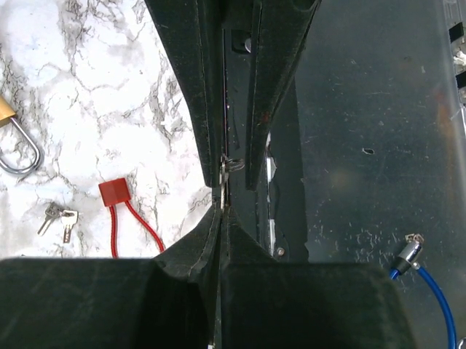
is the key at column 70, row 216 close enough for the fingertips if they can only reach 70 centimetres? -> Yes.
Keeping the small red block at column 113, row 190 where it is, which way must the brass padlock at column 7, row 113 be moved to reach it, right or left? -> right
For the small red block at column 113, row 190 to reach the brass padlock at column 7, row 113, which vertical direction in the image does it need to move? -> up
